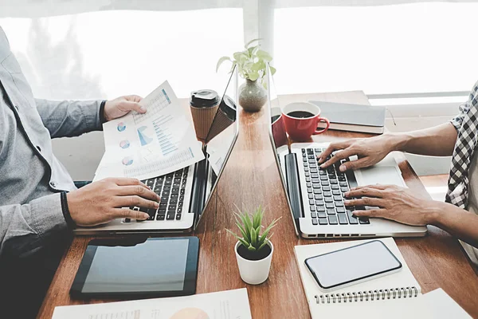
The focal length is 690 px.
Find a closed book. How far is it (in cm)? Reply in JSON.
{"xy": [352, 116], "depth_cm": 166.7}
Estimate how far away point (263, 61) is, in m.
1.618
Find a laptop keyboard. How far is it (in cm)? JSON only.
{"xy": [327, 191], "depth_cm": 138.6}
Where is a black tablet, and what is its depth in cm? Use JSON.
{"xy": [139, 267], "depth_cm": 123.5}
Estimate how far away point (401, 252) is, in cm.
125.1
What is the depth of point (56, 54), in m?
1.935
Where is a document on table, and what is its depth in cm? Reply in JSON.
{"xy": [150, 139], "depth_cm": 150.9}
